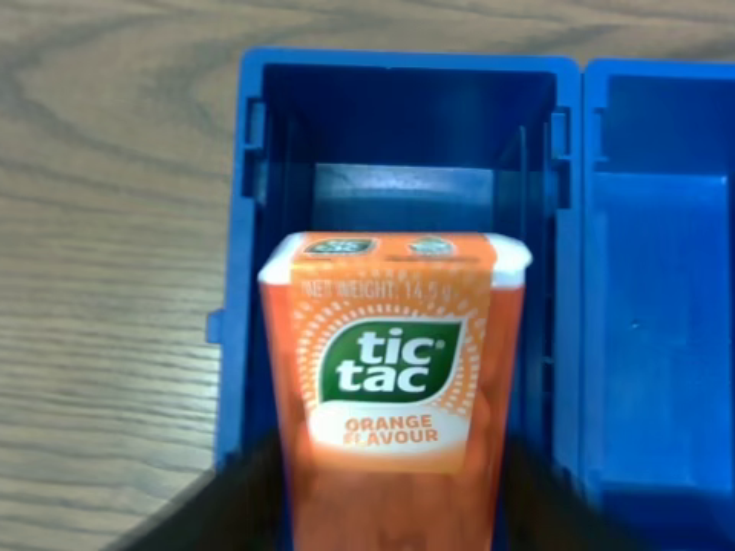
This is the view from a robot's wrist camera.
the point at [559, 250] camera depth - 13.3 centimeters
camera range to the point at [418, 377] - 7.3 centimeters
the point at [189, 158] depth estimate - 23.5 centimeters
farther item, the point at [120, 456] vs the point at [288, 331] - the point at [120, 456]
